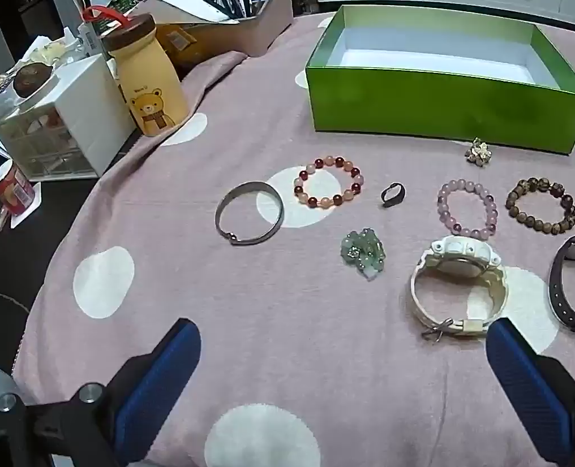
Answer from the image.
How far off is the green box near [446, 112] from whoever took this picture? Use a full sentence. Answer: From the lens, the green box near [446, 112] is about 10.9 inches away.
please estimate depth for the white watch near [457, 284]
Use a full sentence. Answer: Along the camera's viewing axis, the white watch near [457, 284] is 8.5 inches out.
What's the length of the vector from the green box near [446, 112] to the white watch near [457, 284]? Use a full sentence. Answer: The estimated distance from the white watch near [457, 284] to the green box near [446, 112] is 6.4 inches.
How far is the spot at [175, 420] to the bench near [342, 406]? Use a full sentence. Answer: The bench near [342, 406] lies at a distance from the spot at [175, 420] of about 4.3 inches.
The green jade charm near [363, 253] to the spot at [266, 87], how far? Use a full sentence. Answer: From the green jade charm near [363, 253] to the spot at [266, 87] it is 11.0 inches.
